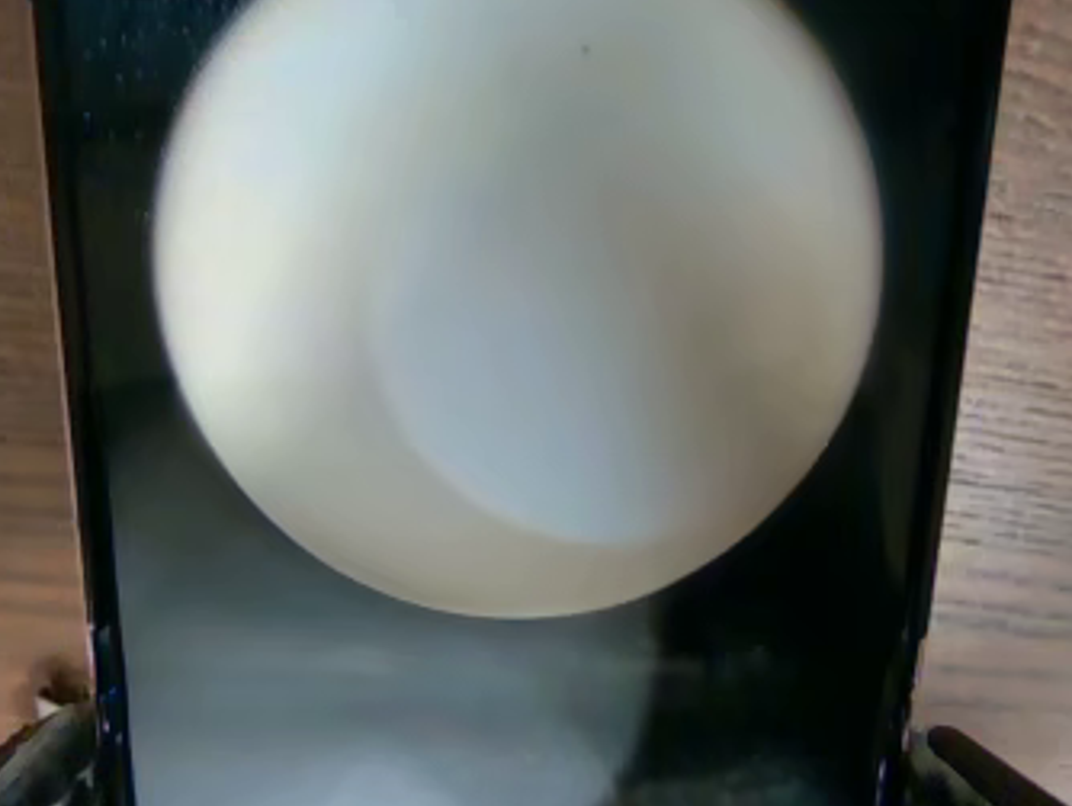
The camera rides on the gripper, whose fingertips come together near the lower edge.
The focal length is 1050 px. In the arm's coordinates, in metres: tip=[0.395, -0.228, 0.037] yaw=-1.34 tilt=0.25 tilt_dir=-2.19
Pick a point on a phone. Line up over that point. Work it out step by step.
Phone: pixel (617, 765)
Going straight down, the gripper lands at: (511, 779)
Offset right in the image: about 0.008 m
Offset up in the image: about 0.008 m
Image right, in the arm's axes = (cos(yaw), sin(yaw)) = (cos(-1.34), sin(-1.34)) = (0.229, -0.973)
Image up, in the arm's axes = (-sin(yaw), cos(yaw)) = (0.973, 0.229)
Move = offset right * image right + offset up * image up = 0.008 * (0.229, -0.973) + 0.008 * (0.973, 0.229) = (0.010, -0.006) m
Target = tip + move = (0.395, -0.228) + (0.010, -0.006) = (0.405, -0.234) m
Length of the move = sqrt(0.010^2 + (-0.006)^2) = 0.012 m
Lined up before moving (within 0.02 m)? 0.012 < 0.02, so yes
